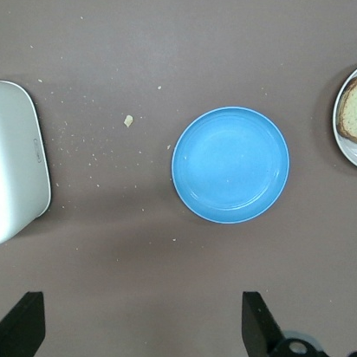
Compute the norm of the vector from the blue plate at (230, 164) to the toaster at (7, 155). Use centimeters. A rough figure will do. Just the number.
35

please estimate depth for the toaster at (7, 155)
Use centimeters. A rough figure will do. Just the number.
42

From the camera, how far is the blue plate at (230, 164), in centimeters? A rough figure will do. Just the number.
58

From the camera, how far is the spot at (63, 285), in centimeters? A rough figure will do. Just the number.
61

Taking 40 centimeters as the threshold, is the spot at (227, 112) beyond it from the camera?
Yes

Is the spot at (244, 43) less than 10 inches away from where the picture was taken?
No

